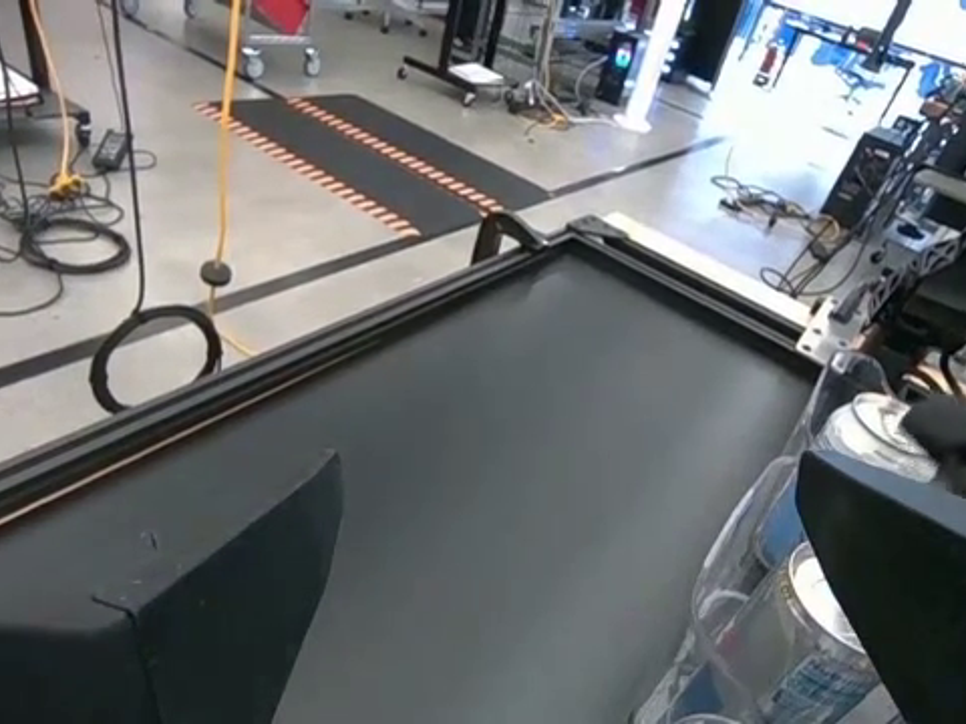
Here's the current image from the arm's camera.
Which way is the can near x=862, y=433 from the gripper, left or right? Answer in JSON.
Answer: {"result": "right"}
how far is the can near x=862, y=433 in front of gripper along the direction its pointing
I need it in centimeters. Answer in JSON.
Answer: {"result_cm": 25.3}
